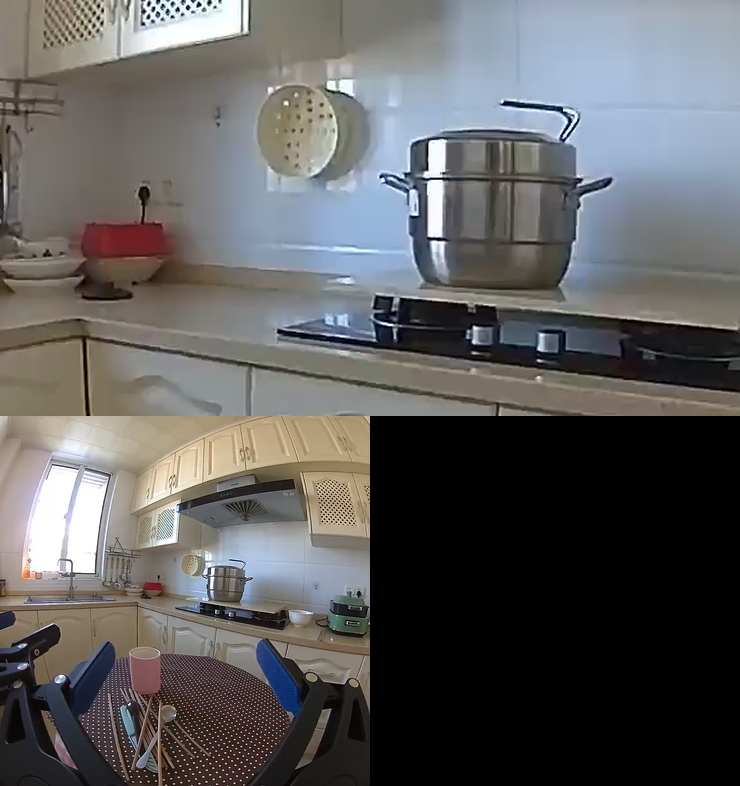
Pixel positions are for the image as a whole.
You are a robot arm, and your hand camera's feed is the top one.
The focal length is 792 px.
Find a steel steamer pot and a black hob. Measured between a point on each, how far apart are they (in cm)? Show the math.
Steel steamer pot: pixel (493, 211), depth: about 117.2 cm
Black hob: pixel (531, 340), depth: about 112.1 cm
Difference in the image plane: about 20.1 cm
Depth difference = 117.2 - 112.1 = 5.1 cm
Straight-line distance = sqrt(difference in the image plane^2 + depth difference^2) = sqrt(20.1^2 + 5.1^2) = 20.7 cm
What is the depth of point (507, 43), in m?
1.48
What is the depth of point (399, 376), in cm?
105.8
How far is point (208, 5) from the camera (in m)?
1.51
